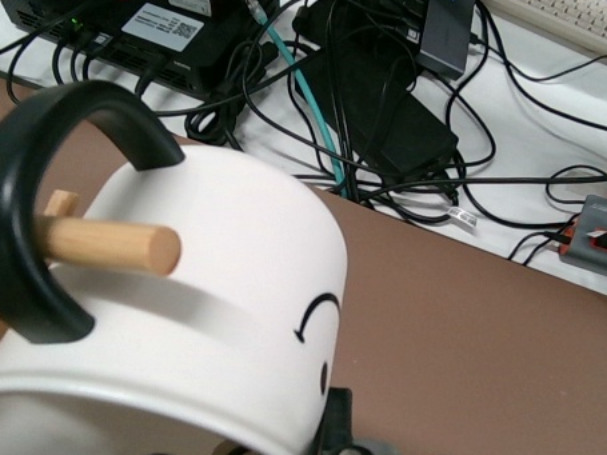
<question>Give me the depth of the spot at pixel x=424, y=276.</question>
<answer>46.8cm</answer>
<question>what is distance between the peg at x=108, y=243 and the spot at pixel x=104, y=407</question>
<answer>8.5cm</answer>
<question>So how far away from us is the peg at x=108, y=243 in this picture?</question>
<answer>9.4cm</answer>
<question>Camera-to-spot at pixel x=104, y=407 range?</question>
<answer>15.8cm</answer>
